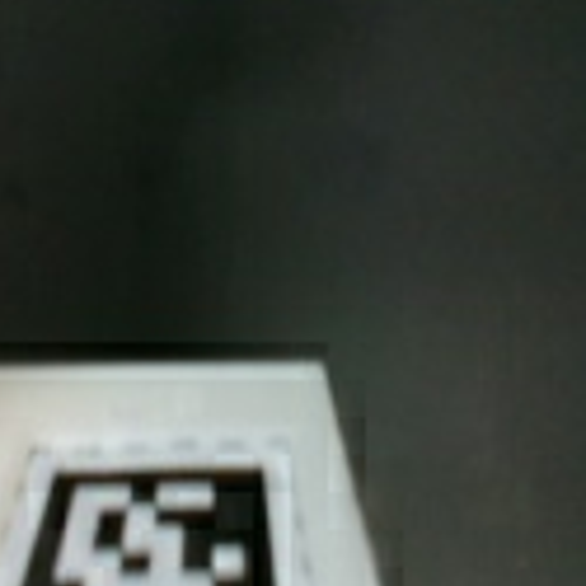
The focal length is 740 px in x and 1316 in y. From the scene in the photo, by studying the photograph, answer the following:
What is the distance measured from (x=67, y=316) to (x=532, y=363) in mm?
84

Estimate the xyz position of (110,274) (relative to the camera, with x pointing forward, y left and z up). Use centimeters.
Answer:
(12.8, 3.2, 0.2)

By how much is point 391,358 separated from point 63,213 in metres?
0.060

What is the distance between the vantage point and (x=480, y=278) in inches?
5.29

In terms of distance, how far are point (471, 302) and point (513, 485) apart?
2.3 cm

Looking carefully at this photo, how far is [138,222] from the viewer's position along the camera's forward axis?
0.127 meters

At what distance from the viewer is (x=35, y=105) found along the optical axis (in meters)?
0.121

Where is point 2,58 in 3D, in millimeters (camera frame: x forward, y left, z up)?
(119, 48, 22)

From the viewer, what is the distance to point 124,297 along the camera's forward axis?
5.09 inches

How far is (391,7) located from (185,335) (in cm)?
4.7

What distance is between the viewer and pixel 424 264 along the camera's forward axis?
13.3 cm

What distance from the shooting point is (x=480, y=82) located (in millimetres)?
127

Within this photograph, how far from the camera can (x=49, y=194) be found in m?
0.124

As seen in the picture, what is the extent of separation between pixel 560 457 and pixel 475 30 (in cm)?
4.9

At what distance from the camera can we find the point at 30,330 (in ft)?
0.423

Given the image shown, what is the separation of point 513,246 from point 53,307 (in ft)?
0.266

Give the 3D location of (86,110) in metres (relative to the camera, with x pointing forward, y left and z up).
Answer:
(0.122, 0.035, 0.017)

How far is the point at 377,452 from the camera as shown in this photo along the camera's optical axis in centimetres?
13.9
